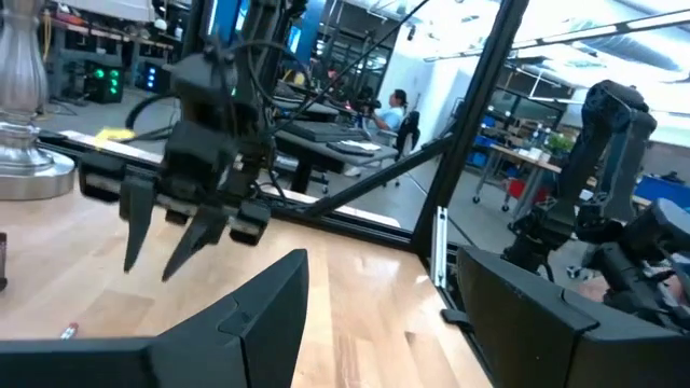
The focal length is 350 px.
- From the camera's point of view, is pixel (380, 348) more than 0.79 metres away?
a: Yes
b: No
- b
- How far into the scene is pixel (659, 17), counting from the camera?
a: 6.38 metres
b: 3.34 metres
- b
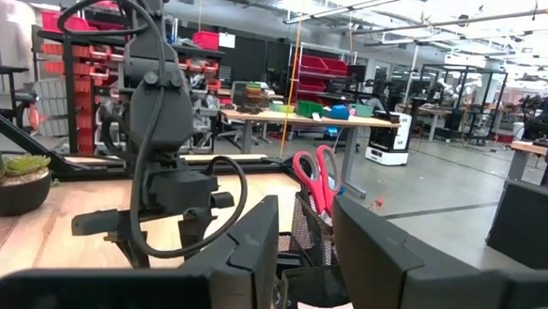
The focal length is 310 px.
- From the camera's point of view, is pixel (542, 71) more than 2.8 metres away?
a: No
b: Yes
- b
- How far into the scene is pixel (421, 125), counting from the camera?
a: 4.13 metres
b: 14.97 metres
c: 6.34 metres
d: 9.74 metres
- c
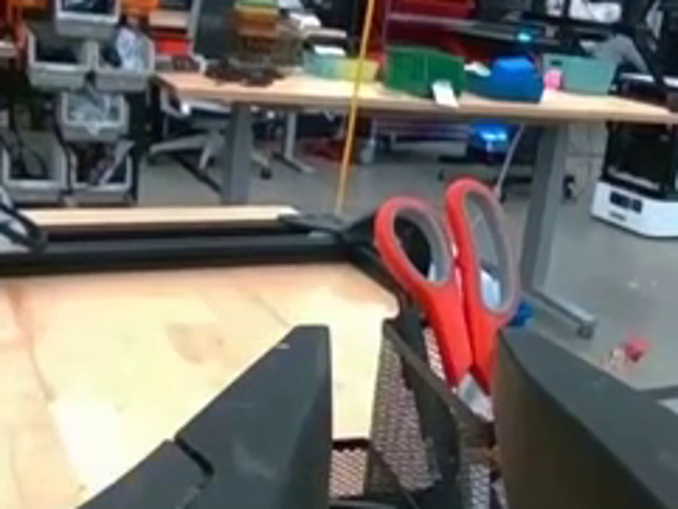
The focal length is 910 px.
- From the camera's point of view, is pixel (507, 403) more than 0.04 metres away?
a: Yes
b: No
- a
- How far into the scene is pixel (35, 268), counting from the camera?
a: 1.31 metres
b: 0.70 metres
- b
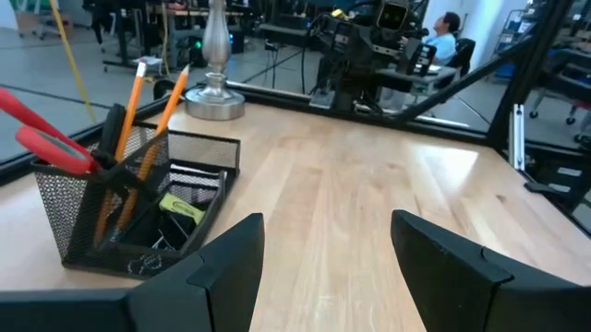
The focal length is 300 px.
- From the camera's point of view, is pixel (374, 146) more than 1 metre away?
a: No
b: Yes
- a
- How far into the scene is pixel (126, 77), counting from the camera?
a: 1.87 metres
b: 1.00 metres
c: 3.51 metres
- c
